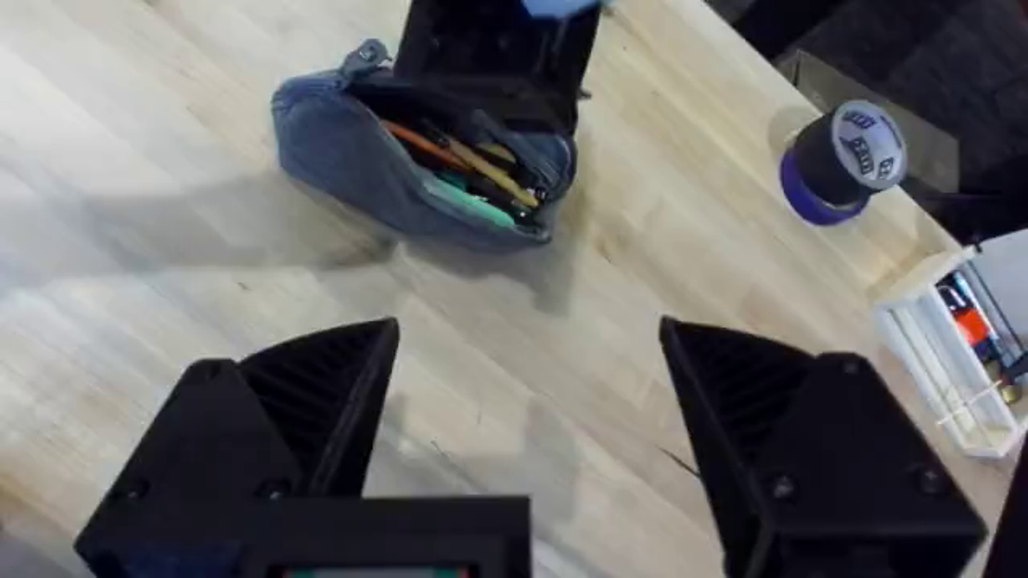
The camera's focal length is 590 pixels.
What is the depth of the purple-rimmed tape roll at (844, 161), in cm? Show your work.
Physical size: about 8.8 cm
Edge pixels: (812, 124), (868, 196)
Size in the image = sqrt((868 - 812)^2 + (196 - 124)^2) = 91 px
Distance = focal length * physical size / size in the image = 590 * 8.8 / 91 = 57.1 cm
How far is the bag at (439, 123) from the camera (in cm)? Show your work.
Physical size: about 19.6 cm
Edge pixels: (336, 70), (567, 189)
Size in the image = sqrt((567 - 336)^2 + (189 - 70)^2) = 260 px
Distance = focal length * physical size / size in the image = 590 * 19.6 / 260 = 44.5 cm
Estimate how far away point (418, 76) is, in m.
0.23
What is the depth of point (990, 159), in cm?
212.4
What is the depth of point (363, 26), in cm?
50.5
